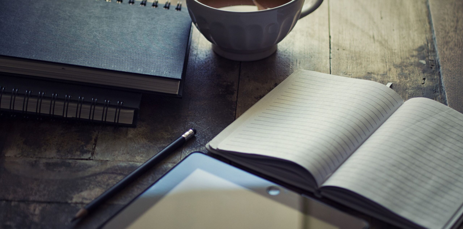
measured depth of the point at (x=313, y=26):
738 mm
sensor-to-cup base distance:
659 mm
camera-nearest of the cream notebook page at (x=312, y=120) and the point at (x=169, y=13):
the cream notebook page at (x=312, y=120)
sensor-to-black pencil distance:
513 mm
